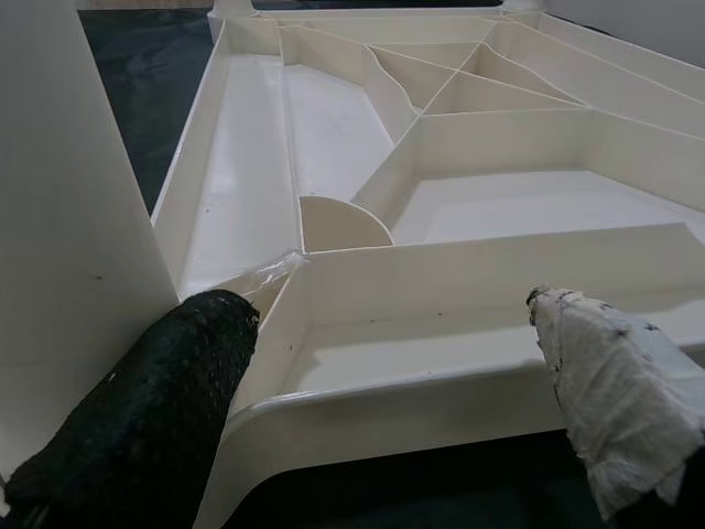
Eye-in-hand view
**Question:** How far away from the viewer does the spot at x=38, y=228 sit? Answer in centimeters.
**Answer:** 6 centimeters

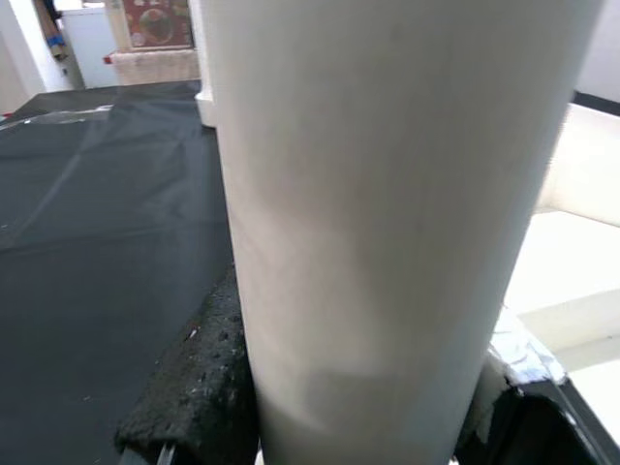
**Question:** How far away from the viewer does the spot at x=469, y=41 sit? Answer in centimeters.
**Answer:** 4 centimeters

